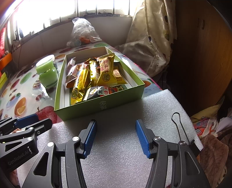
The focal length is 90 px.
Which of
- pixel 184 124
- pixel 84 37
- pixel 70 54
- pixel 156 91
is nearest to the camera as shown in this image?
pixel 184 124

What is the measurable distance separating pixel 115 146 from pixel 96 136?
30 millimetres

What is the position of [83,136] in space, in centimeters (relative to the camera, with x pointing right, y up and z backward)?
(-3.2, -3.9, -7.9)

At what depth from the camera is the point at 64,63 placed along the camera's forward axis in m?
0.217

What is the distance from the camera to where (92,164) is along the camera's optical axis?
0.289 ft

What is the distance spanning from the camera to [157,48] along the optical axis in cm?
46.1

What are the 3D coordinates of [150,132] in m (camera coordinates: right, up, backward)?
(0.037, -0.036, -0.086)

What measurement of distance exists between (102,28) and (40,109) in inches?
27.14

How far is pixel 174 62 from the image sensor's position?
605mm

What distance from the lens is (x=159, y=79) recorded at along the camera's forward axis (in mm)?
627

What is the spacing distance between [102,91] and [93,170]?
11.9 centimetres

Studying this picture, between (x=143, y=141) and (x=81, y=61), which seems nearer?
(x=143, y=141)

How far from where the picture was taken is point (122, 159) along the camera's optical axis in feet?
0.304

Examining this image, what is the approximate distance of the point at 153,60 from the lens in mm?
520

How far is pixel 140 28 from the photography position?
52.6 cm

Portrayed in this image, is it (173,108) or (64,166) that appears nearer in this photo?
(64,166)

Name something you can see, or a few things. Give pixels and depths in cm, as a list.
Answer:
- green jar (47,75): 16.8 cm
- green box (101,105): 13.5 cm
- snacks (93,78): 17.2 cm

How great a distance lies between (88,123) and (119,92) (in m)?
0.066
